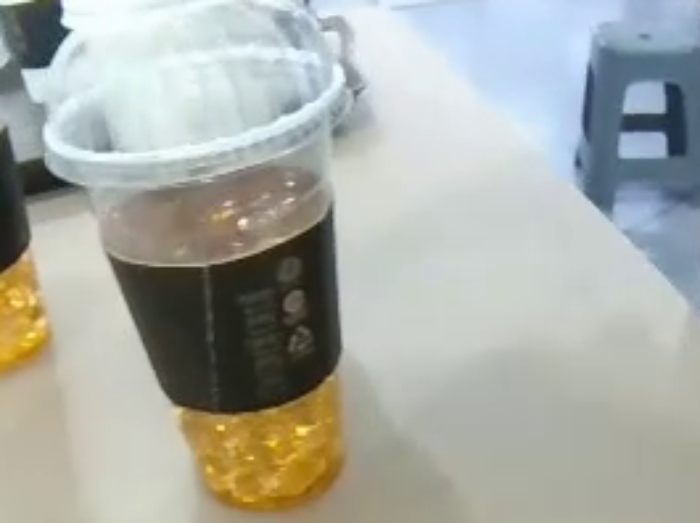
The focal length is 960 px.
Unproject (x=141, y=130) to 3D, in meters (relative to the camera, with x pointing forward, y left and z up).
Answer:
(0.253, 0.056, 0.036)

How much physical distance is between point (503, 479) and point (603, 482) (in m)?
0.036

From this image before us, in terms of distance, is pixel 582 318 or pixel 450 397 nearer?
pixel 450 397

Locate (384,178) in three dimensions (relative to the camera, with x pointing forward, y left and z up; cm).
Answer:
(57.0, -2.0, 5.0)

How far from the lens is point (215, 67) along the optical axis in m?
0.249

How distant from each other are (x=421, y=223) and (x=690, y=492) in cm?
23.5

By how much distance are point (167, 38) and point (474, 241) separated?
267 millimetres

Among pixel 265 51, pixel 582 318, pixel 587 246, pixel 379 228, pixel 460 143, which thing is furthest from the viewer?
pixel 460 143

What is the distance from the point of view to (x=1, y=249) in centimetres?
41.3

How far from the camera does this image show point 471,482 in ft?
1.099

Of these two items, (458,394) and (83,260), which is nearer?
(458,394)

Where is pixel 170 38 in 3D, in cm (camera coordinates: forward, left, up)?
(25.4, 4.8, 6.1)

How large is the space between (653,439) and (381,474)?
10.3 centimetres

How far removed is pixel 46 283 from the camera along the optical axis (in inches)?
20.06

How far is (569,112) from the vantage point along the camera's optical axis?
295.2 centimetres

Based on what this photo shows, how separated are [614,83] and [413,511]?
7.209ft

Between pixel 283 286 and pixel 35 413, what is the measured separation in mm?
180

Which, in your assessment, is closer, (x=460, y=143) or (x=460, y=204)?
(x=460, y=204)

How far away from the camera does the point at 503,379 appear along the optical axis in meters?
0.385

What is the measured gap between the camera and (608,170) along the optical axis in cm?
241.5

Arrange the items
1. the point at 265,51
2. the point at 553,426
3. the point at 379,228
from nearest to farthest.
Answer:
the point at 265,51 → the point at 553,426 → the point at 379,228

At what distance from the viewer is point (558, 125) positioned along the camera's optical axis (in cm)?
285.8

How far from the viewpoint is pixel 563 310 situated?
1.398 ft
